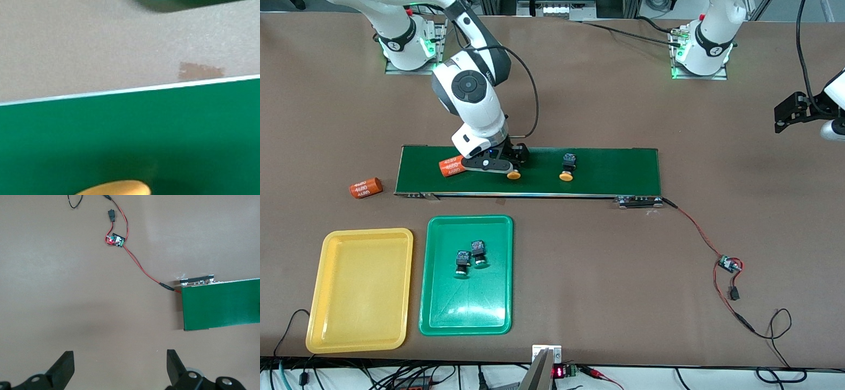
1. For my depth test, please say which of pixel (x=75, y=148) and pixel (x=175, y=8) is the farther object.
Depth comparison of pixel (x=75, y=148) and pixel (x=175, y=8): the farther is pixel (x=175, y=8).
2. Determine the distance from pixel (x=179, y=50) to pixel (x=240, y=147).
Pixel (x=179, y=50) and pixel (x=240, y=147) are 10 cm apart.
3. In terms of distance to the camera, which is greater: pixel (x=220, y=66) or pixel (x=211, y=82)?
Of pixel (x=220, y=66) and pixel (x=211, y=82), the one sitting further away is pixel (x=220, y=66).
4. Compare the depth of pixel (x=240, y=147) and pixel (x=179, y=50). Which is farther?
Of pixel (x=240, y=147) and pixel (x=179, y=50), the one with the larger depth is pixel (x=179, y=50).
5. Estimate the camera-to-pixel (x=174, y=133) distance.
Measured from the camera, pixel (x=174, y=133) is 18 cm away.
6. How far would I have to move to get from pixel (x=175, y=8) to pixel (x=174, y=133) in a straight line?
The vector from pixel (x=175, y=8) to pixel (x=174, y=133) has a length of 10 cm.
